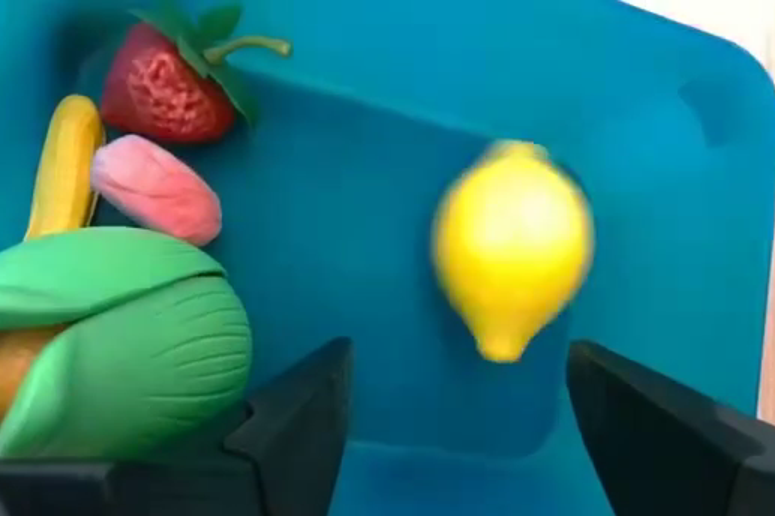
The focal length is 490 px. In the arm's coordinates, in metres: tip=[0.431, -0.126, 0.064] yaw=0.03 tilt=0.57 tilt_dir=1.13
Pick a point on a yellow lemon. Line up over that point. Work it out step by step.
Yellow lemon: at (511, 248)
Spot straight below the gripper: (408, 357)
Offset right in the image ≈ 0.019 m
Offset up in the image ≈ 0.028 m
Image right, in the arm's axes = (cos(yaw), sin(yaw)) = (cos(0.03), sin(0.03)) = (1.000, 0.030)
Image up, in the arm's axes = (-sin(yaw), cos(yaw)) = (-0.030, 1.000)
Move = offset right × image right + offset up × image up = 0.019 × (1.000, 0.030) + 0.028 × (-0.030, 1.000) = (0.018, 0.029) m
Goal = tip + move = (0.431, -0.126) + (0.018, 0.029) = (0.449, -0.097) m
Length of the move = √(0.018² + 0.029²) = 0.034 m
Lined up to begin with (within 0.02 m)? 0.034 ≥ 0.02, so no
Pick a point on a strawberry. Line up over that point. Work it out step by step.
Strawberry: at (161, 87)
Spot straight below the gripper: (408, 357)
Offset right in the image ≈ -0.071 m
Offset up in the image ≈ 0.067 m
Image right, in the arm's axes = (cos(yaw), sin(yaw)) = (cos(0.03), sin(0.03)) = (1.000, 0.030)
Image up, in the arm's axes = (-sin(yaw), cos(yaw)) = (-0.030, 1.000)
Move = offset right × image right + offset up × image up = -0.071 × (1.000, 0.030) + 0.067 × (-0.030, 1.000) = (-0.073, 0.065) m
Goal = tip + move = (0.431, -0.126) + (-0.073, 0.065) = (0.358, -0.061) m
Length of the move = √((-0.073)² + 0.065²) = 0.098 m
Lined up to begin with (within 0.02 m)? 0.098 ≥ 0.02, so no
